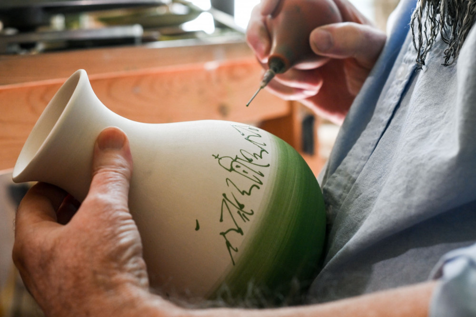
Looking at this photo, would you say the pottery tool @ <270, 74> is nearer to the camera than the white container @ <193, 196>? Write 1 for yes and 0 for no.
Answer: 0
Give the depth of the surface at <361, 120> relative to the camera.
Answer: 49.2 cm.
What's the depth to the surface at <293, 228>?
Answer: 39.2 cm.
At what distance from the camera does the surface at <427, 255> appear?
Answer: 35.6 cm.
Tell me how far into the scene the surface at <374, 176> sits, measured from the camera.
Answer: 41.2 cm.
